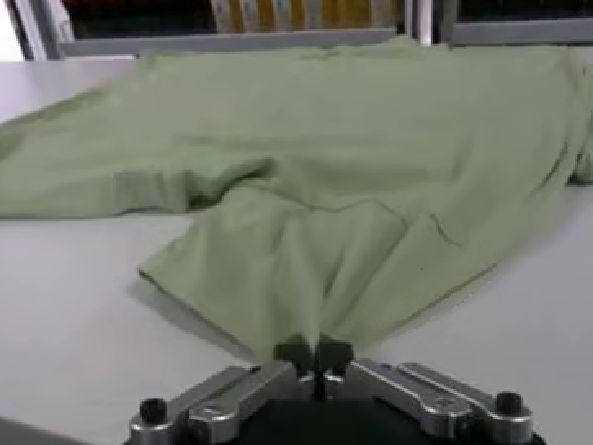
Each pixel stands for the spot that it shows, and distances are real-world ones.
Q: Measure the spot at pixel 62,414 to the spot at pixel 178,270, straight line.
A: Roughly 8.7 cm in a straight line.
Q: how far away is the spot at pixel 62,414 from the camera in this shot
A: That's 22.8 cm.
Q: Compute the depth of the spot at pixel 201,159 in camera coordinates.
A: Roughly 41.5 cm from the viewpoint.
Q: Guess how far the spot at pixel 79,72 is from the lens.
A: It's roughly 76.8 cm from the lens.
Q: What's the distance to the spot at pixel 178,270 from the camera position?
A: Somewhere near 28.2 cm.
Q: the depth at the spot at pixel 461,368?
A: The depth is 23.0 cm.
Q: Straight-line distance, the spot at pixel 461,368 to the spot at pixel 552,259?
A: Approximately 9.8 cm.
